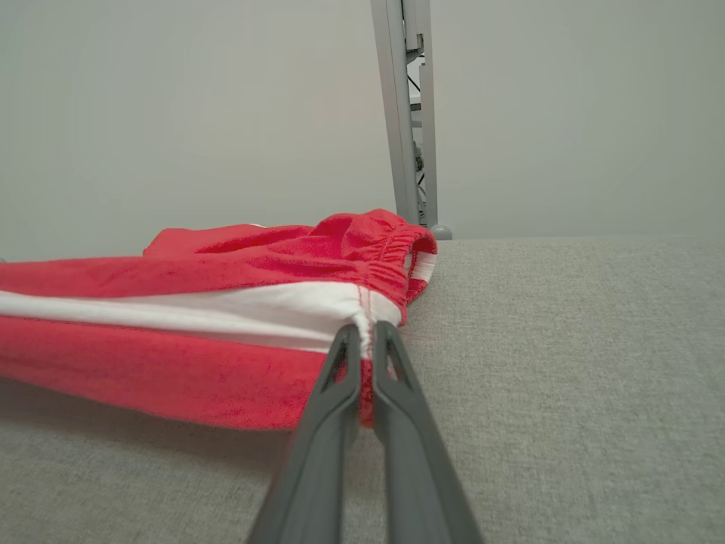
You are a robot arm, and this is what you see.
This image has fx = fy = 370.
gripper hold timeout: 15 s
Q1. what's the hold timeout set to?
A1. The gripper hold timeout is 15 s.

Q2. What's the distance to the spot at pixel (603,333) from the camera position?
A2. The camera sees the spot at pixel (603,333) at a depth of 19.8 cm.

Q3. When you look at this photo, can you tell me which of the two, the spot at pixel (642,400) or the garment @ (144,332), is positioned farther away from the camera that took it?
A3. As for the spot at pixel (642,400) and the garment @ (144,332), the farther away is the spot at pixel (642,400).

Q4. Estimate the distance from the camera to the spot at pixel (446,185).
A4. The z-distance from the camera to the spot at pixel (446,185) is 58.7 cm.

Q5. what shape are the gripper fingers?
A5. They're long and narrow, tapering toward the tips.

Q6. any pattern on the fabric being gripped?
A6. Yes, it has a white stripe running along the red fabric.

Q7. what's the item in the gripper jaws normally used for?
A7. Wearing as clothing

